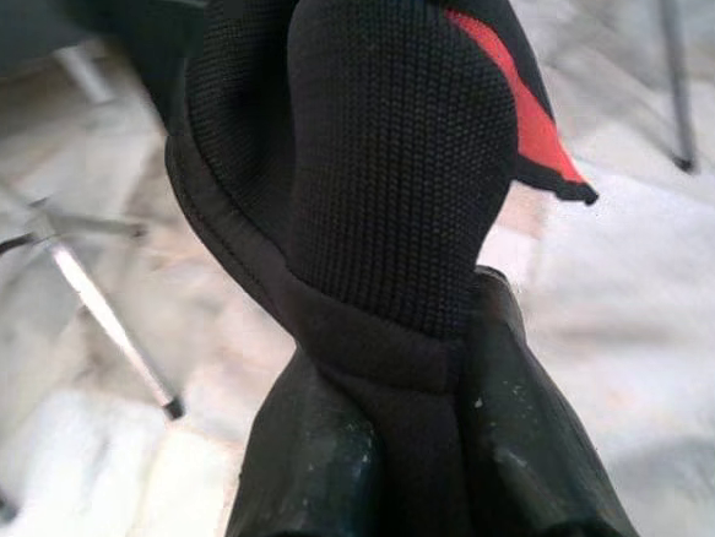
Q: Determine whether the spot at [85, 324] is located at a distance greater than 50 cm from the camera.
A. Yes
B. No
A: A
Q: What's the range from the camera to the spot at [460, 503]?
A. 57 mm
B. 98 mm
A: A
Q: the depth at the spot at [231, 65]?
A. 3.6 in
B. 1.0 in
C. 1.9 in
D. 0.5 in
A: A
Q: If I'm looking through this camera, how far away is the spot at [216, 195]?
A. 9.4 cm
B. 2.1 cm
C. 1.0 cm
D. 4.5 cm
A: A
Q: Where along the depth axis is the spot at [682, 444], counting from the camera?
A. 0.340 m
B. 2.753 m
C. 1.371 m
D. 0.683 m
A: D
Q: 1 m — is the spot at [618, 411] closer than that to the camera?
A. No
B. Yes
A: B
